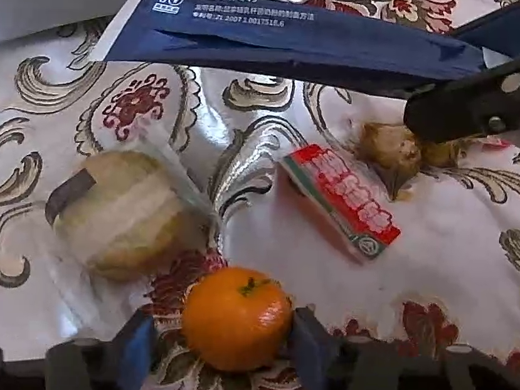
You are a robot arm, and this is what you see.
### Which way does the brownish snack need to move, left or right, to be horizontally centred in the photo?
left

### Which horizontal direction in the frame leads the brownish snack to the round wrapped pastry?
left

### The mandarin is fixed in place. Closer to the camera or farther from it: which way does the brownish snack have to go to reach it?
closer

### If the robot picked up the round wrapped pastry, which way would it have to carry it in the image to reach the mandarin, down or up?
down

### Holding the camera still, in which sideways direction must the red-and-white candy pack be moved to be centred in the image?
left

### The mandarin is the target. Which way does the round wrapped pastry have to move in the image to reach it, right or left?
right

